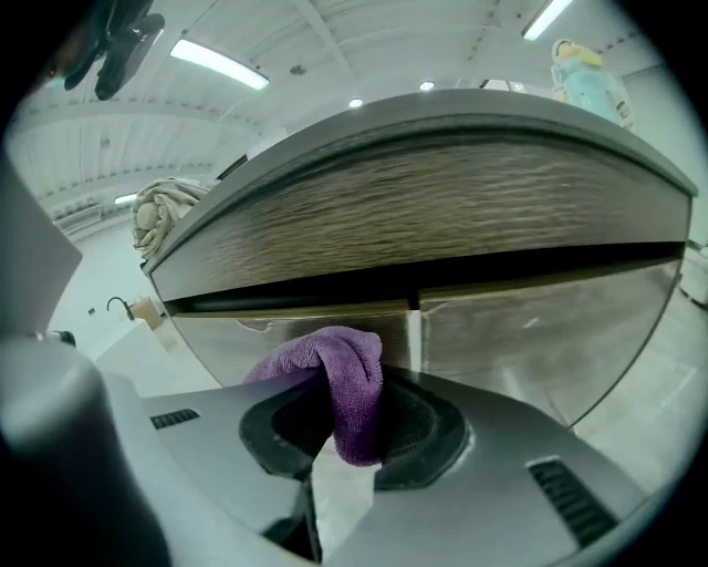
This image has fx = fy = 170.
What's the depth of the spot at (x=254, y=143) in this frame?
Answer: approx. 242 cm
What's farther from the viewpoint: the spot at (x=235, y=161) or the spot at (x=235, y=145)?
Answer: the spot at (x=235, y=161)
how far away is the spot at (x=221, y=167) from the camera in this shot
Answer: approx. 276 cm
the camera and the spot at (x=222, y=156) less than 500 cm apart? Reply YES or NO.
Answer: YES
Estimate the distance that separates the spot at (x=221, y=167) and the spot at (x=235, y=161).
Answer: approx. 41 cm
